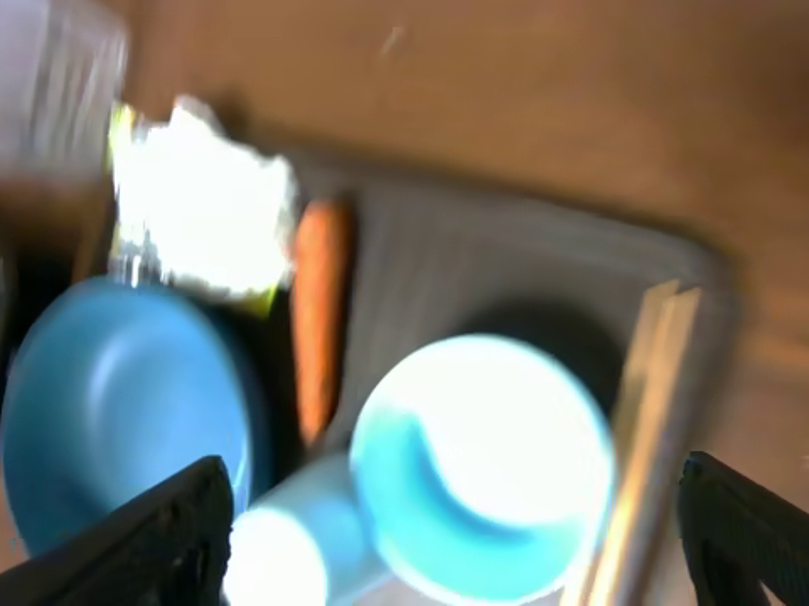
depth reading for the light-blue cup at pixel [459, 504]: 0.30 m.
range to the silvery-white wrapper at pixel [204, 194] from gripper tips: 0.30 m.
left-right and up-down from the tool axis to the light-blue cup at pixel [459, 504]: 0.01 m to the right; 0.15 m down.
